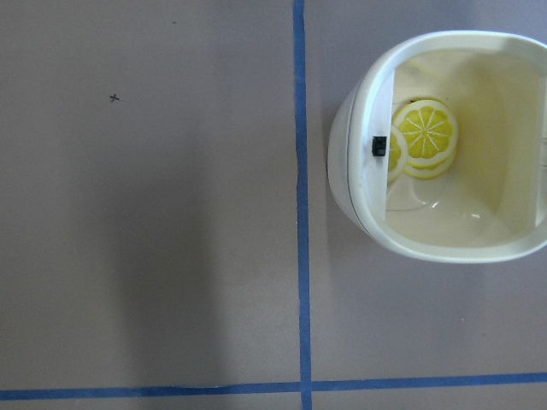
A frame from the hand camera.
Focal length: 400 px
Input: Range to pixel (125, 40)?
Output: around 34.8 centimetres
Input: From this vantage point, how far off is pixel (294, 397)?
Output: around 37.9 centimetres
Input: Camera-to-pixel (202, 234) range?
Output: around 36.5 centimetres
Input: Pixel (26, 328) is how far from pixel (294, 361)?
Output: around 25.4 centimetres
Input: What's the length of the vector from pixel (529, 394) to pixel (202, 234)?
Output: around 35.1 centimetres
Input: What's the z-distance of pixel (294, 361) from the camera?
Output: around 37.6 centimetres
